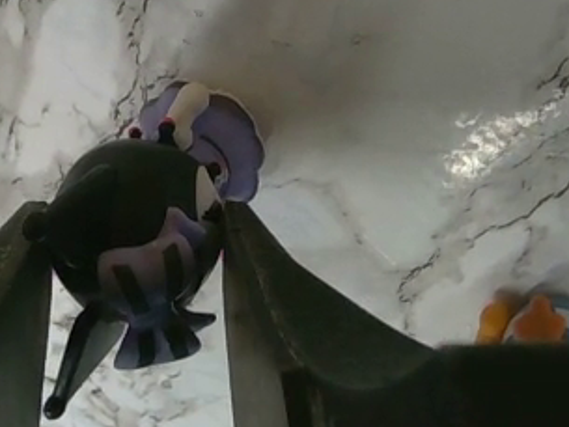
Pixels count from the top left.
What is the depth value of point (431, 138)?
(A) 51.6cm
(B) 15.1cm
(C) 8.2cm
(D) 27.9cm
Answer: B
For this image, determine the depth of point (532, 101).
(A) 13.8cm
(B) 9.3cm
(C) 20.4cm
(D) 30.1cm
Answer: A
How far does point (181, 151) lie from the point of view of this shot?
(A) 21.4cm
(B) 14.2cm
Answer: B
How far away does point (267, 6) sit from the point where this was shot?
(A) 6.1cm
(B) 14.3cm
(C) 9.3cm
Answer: B
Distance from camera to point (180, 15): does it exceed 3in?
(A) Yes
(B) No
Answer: A
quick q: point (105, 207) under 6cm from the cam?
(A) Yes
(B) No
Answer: B
